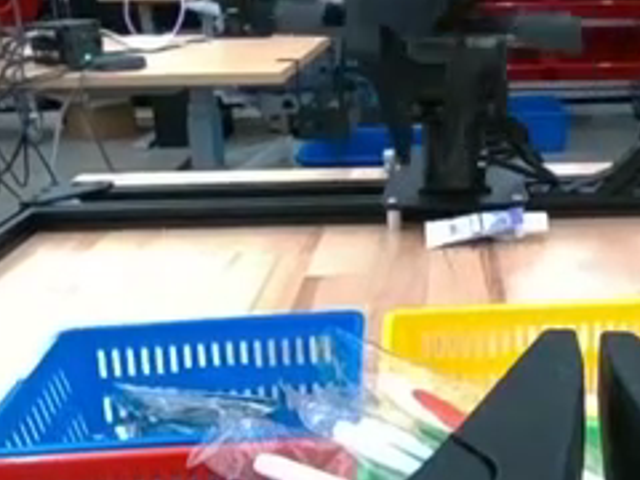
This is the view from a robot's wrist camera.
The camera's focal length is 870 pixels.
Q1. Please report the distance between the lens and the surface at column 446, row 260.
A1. roughly 663 millimetres

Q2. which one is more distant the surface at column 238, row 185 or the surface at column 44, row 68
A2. the surface at column 44, row 68

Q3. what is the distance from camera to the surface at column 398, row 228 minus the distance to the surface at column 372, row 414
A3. roughly 403 millimetres

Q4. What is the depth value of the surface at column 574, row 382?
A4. roughly 85 millimetres

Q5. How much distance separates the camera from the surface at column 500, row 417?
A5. roughly 78 millimetres

